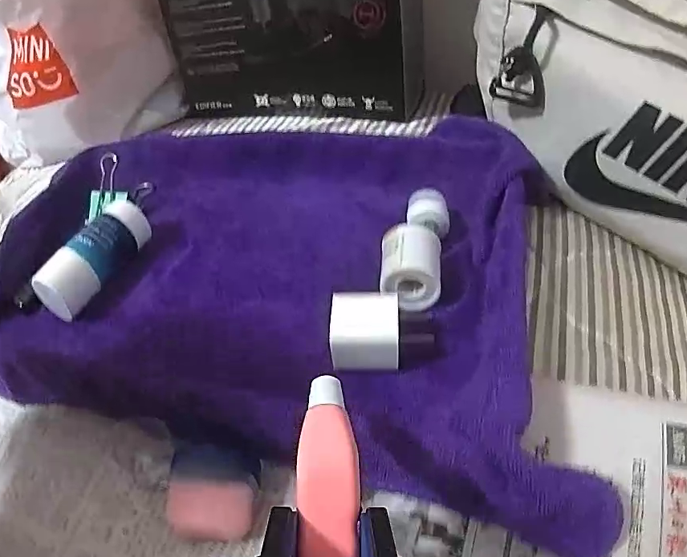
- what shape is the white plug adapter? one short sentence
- It's a boxy cube with prongs sticking out of one side.
- If you measured from the camera, would the spot @ (216,462) or the surface at (511,49) be closer? Use a full sentence.
- Between the surface at (511,49) and the spot @ (216,462), the nearer to the camera turns out to be the spot @ (216,462).
- The surface at (107,226) or the pink tube @ (327,534), farther from camera? Use a full sentence.
- Comparing how far the surface at (107,226) and the pink tube @ (327,534) are from the camera, the farther is the surface at (107,226).
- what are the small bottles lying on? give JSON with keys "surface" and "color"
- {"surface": "towel-like cloth", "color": "purple"}
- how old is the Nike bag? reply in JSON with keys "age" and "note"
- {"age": null, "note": "can't tell the bag's age from a photo"}
